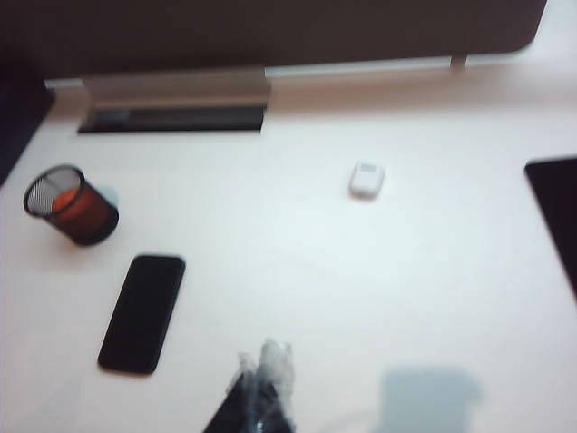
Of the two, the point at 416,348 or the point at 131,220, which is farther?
the point at 131,220

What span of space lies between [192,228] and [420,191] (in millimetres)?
334

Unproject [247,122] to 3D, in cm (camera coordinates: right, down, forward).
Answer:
(-7.2, -16.4, 71.7)

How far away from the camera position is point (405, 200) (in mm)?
570

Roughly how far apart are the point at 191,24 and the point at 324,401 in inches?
23.52

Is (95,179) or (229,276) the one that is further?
(95,179)

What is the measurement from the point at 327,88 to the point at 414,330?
0.437 metres

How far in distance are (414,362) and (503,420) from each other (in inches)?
3.88

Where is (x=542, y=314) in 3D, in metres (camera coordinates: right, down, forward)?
(0.282, 0.109, 0.458)

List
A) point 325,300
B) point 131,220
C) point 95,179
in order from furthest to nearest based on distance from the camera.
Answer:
point 95,179 → point 131,220 → point 325,300

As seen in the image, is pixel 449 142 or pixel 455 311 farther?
pixel 449 142

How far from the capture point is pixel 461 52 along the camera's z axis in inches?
25.42

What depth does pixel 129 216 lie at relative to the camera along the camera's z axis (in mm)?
658

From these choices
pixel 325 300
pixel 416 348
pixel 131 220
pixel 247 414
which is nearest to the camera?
pixel 247 414

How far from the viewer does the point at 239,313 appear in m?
0.533

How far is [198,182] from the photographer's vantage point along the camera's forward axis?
0.665 meters

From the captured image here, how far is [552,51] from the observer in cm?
66.2

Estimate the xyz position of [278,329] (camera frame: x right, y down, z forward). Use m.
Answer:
(-0.013, 0.140, 0.511)

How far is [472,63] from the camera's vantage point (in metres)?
0.681

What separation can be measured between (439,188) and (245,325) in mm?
320

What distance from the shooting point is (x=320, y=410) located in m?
0.455

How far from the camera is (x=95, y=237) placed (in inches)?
24.97

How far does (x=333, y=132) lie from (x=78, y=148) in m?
0.471
